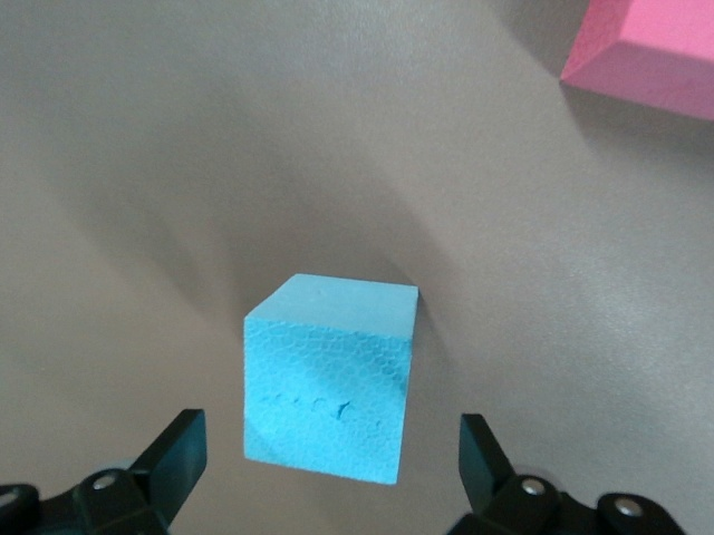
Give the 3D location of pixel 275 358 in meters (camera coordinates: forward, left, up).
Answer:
(0.153, 0.030, -0.030)

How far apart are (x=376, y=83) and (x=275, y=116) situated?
0.156ft

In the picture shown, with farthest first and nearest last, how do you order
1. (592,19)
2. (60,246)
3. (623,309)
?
(60,246)
(623,309)
(592,19)

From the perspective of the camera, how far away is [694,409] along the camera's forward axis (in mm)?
193

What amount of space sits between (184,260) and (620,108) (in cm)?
20.7

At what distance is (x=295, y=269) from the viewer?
0.209m

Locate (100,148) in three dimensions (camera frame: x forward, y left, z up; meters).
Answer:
(0.211, 0.128, 0.061)

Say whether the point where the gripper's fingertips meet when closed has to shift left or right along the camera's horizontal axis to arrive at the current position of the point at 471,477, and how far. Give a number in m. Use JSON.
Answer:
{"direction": "right", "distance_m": 0.045}

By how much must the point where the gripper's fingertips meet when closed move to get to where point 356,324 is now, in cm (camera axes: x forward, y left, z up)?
(-1.3, -0.9, 4.4)

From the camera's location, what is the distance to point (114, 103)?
0.205 metres

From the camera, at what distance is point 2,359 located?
252 mm

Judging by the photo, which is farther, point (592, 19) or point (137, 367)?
point (137, 367)

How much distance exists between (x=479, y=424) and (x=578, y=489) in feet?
0.377

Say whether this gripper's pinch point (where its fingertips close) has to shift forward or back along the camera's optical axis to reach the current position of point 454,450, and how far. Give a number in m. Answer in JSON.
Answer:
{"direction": "forward", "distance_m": 0.054}

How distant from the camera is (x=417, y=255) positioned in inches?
7.79

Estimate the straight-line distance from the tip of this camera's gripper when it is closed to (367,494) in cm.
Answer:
9.1

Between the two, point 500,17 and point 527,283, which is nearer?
point 500,17

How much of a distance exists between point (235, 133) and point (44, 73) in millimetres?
101

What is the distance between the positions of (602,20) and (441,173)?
0.076 m

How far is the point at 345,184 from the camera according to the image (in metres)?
0.196

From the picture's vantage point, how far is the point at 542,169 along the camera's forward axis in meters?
0.180

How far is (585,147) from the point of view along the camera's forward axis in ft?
0.577

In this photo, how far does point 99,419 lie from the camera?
0.822 feet

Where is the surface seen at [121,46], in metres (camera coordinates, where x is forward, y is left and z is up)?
(0.198, 0.111, 0.104)

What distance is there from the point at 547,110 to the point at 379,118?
0.225 ft

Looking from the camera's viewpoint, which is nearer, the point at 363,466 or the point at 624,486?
the point at 363,466

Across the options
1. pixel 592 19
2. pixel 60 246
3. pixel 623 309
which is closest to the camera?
pixel 592 19
